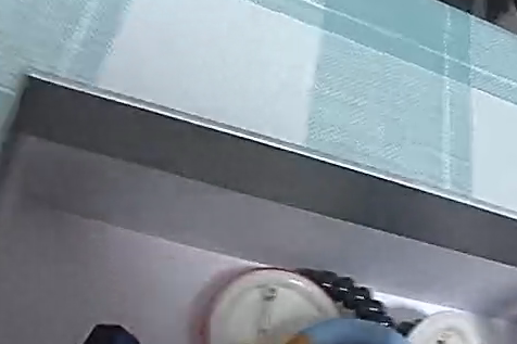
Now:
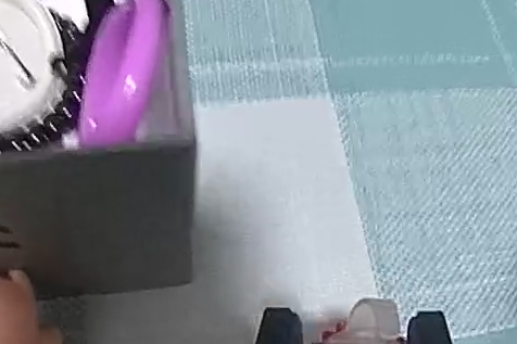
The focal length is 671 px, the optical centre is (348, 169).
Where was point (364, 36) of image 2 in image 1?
out of view
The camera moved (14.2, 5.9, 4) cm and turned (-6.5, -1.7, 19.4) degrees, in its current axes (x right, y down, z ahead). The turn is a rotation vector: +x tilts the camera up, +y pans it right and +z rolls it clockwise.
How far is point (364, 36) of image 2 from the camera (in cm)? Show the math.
In image 1: out of view, so can't triangulate
Depth ~ 20.5 cm
